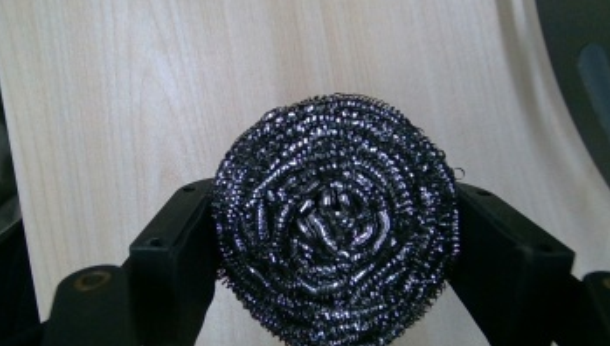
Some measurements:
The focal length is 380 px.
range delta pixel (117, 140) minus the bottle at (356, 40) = Bottle not visible
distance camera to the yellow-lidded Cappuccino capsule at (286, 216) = No yellow-lidded Cappuccino capsule in view
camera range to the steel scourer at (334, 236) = 69 millimetres
